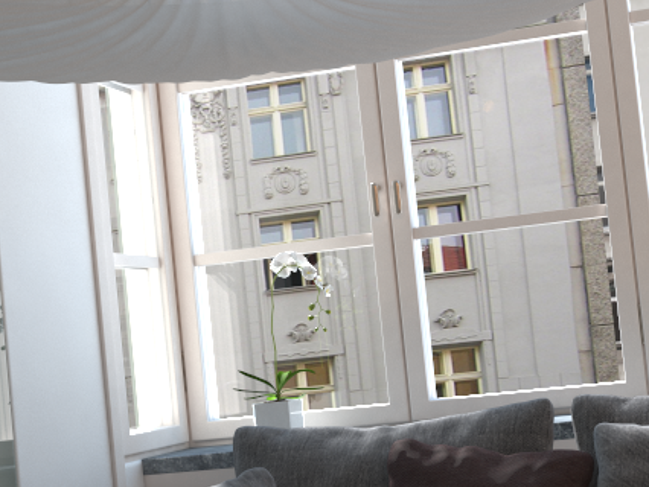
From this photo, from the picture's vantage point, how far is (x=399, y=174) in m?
3.92

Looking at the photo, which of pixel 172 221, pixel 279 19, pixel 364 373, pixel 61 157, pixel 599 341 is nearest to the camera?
pixel 279 19

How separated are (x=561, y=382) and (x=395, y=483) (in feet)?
187

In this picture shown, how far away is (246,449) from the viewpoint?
3394 millimetres

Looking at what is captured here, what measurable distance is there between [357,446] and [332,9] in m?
1.80

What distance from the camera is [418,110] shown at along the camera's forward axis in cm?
6242

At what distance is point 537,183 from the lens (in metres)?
60.1

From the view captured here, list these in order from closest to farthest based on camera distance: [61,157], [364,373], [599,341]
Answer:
[61,157], [599,341], [364,373]

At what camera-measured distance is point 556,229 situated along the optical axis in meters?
59.6

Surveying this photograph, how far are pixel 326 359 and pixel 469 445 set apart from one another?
60640mm

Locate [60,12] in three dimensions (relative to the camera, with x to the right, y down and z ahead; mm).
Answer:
(-294, -258, 1551)

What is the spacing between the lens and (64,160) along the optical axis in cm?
360

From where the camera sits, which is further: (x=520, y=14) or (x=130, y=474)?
(x=130, y=474)

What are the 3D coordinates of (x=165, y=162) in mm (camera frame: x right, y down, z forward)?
(-480, -247, 4176)

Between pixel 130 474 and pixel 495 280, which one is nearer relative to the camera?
pixel 130 474

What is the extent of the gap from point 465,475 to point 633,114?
1238 mm

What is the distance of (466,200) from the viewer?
61.4m

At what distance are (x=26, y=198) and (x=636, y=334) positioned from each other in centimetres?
166

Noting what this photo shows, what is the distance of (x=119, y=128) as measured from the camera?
37.8 m

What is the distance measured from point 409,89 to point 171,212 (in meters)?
59.0

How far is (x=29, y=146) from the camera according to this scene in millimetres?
3437

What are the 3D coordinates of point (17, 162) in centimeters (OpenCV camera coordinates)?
(-74, -20, 337)

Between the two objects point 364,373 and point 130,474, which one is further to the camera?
point 364,373
